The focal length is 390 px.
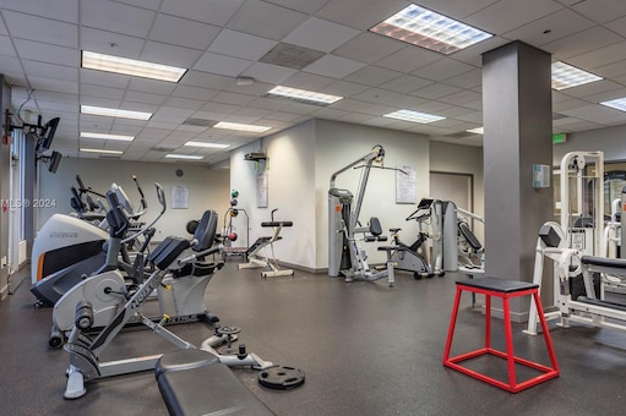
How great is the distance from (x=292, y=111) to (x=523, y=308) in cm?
446

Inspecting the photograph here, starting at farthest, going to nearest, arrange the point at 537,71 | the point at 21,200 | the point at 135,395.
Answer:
1. the point at 21,200
2. the point at 537,71
3. the point at 135,395

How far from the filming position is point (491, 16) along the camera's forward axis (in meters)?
3.52

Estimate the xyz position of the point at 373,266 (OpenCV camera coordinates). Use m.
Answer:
(1.14, 1.11, 7.60)

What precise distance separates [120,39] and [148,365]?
306cm

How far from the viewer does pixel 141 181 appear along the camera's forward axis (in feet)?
41.5

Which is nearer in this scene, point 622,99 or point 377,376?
point 377,376

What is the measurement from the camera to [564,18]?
3595 mm

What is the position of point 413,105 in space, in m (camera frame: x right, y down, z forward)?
(1.59, -1.63, 6.32)

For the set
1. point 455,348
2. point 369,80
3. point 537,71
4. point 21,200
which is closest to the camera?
point 455,348

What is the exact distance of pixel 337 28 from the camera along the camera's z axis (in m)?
3.71

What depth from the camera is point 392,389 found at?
99.3 inches

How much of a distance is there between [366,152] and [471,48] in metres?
3.65

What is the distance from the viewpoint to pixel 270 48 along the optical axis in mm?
4113

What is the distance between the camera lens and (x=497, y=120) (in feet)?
13.7

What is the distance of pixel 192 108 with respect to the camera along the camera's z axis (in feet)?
20.8

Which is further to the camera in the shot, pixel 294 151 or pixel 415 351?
pixel 294 151

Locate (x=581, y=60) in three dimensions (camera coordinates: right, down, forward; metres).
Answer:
(3.00, -1.66, 4.56)

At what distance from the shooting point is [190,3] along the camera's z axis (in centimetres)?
317

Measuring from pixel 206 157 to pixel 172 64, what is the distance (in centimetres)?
761

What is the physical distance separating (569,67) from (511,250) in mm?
2491

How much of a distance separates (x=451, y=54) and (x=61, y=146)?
9.63 metres

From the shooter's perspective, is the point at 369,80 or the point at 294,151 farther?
the point at 294,151
